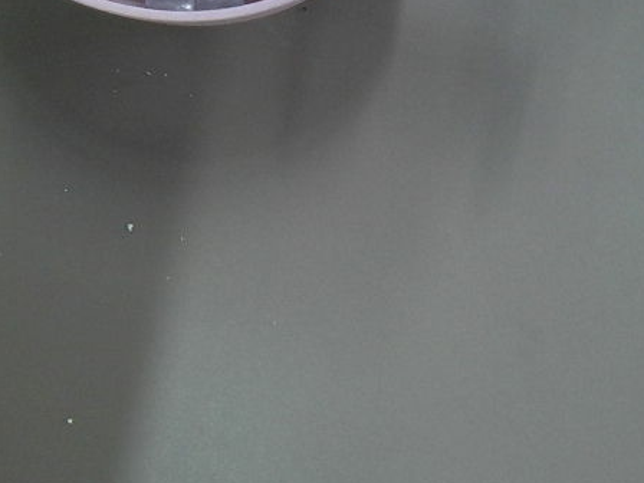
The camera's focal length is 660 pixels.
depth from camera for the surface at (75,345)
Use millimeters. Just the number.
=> 325
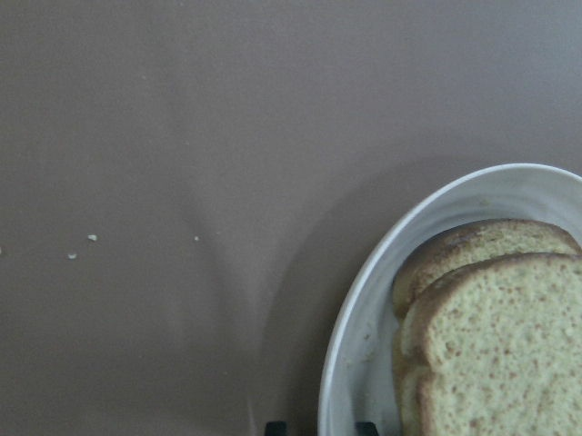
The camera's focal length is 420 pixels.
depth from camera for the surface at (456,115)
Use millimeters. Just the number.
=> 202
